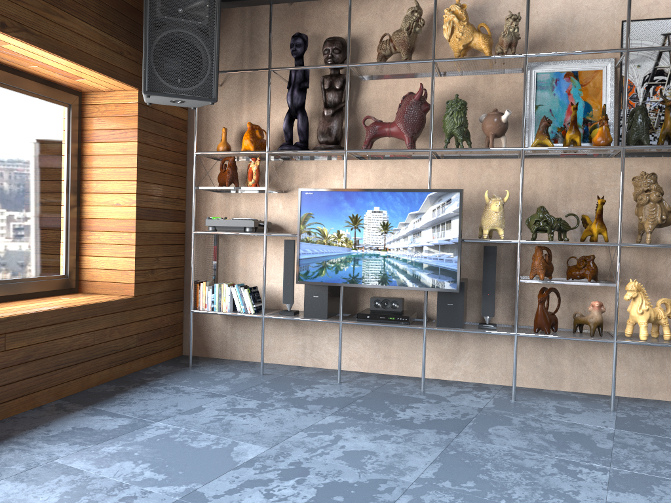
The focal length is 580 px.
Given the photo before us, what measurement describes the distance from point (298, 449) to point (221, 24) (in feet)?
10.9

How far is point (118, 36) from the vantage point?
376 cm

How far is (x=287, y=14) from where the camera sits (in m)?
4.37

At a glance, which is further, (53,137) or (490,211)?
(53,137)

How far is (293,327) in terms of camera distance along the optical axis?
4.40 meters

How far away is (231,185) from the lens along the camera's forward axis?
14.8 feet

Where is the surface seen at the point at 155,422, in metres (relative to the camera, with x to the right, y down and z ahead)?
(-0.93, 0.89, 3.00)

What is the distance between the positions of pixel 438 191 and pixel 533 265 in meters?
0.75

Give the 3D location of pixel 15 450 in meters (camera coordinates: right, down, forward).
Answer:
(-1.42, 0.89, 2.57)

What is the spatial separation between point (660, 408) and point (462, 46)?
2.58m

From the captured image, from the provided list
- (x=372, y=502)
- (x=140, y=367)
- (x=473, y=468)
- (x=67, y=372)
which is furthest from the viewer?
(x=140, y=367)

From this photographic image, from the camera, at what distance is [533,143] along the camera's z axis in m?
3.59

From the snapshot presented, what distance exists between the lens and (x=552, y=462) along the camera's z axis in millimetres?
2620

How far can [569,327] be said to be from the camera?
152 inches

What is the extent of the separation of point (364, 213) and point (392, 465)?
5.51 feet

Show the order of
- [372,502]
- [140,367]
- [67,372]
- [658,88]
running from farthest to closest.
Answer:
[140,367] → [658,88] → [67,372] → [372,502]

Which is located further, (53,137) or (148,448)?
(53,137)

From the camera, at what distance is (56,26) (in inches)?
128

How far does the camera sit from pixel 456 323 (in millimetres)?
3708

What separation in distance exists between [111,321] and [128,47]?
182cm

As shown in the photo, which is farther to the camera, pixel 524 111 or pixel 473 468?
pixel 524 111

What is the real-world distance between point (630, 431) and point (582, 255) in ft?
3.90

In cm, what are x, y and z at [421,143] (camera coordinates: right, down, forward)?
(60, -75, 411)
